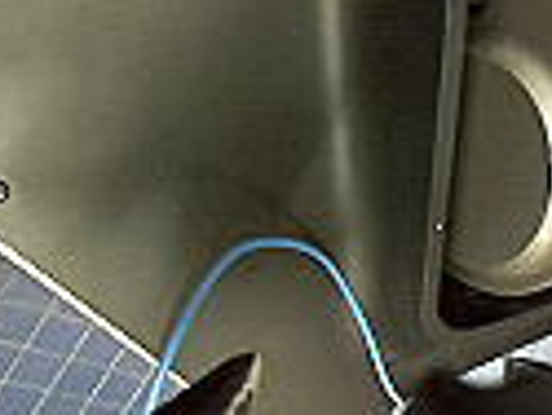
Estimate the distance from the camera to pixel x=289, y=311. (Unit: centimetres) Use a full sentence. The depth of pixel x=289, y=311 is 20.2 centimetres.
Give me the range from the camera to pixel x=492, y=200. (Unit: centimetres) Use a full sentence. Pixel x=492, y=200 appears at a camera distance of 16.3 centimetres.
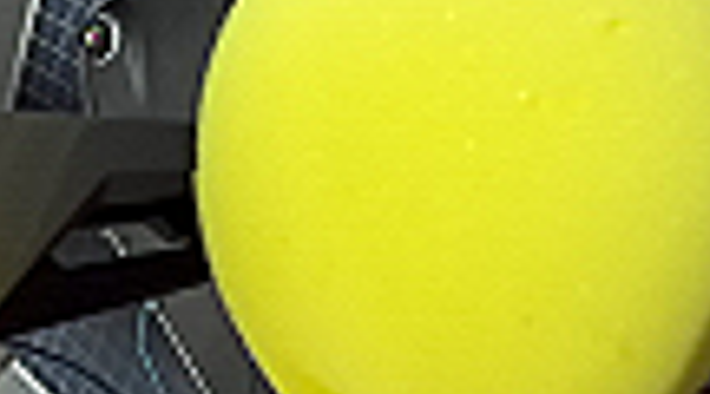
Estimate the distance from the camera to pixel x=55, y=55. (Unit: centimetres) Use a full sentence. The depth of pixel x=55, y=55 is 108.9 centimetres.
Give me the range from the camera to pixel x=226, y=384. (Unit: centimetres) Use a full sentence. Pixel x=226, y=384 appears at a camera distance of 53.0 centimetres.
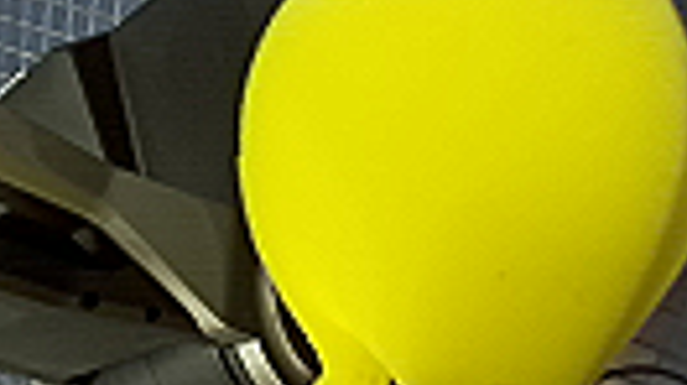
Estimate the distance from the camera to pixel x=117, y=189. (Unit: centimetres) Use a full sentence. The depth of pixel x=117, y=189 is 23.0 centimetres.
Give me the range from the camera to pixel x=117, y=382. (Unit: centimetres) Use a full sentence. Pixel x=117, y=382 appears at a camera distance of 28.7 centimetres.
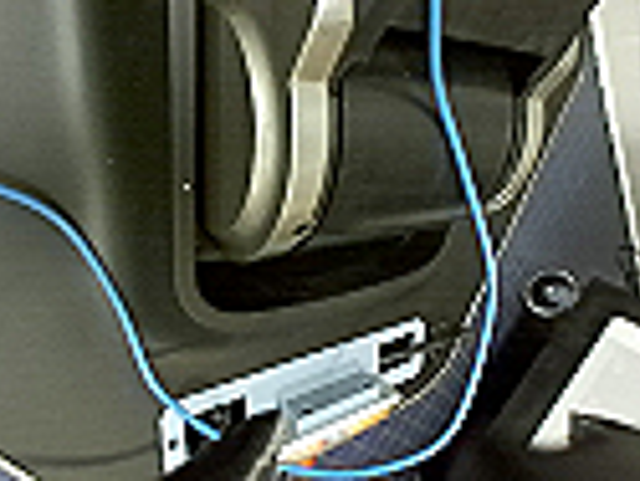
Estimate the distance from the camera to pixel x=140, y=360. (Unit: centimetres) Use a full sentence. The depth of pixel x=140, y=360 is 23.4 centimetres.
Give me the range from the camera to pixel x=156, y=140. (Unit: centimetres) Use a full sentence. Pixel x=156, y=140 appears at a camera distance of 20.4 centimetres.
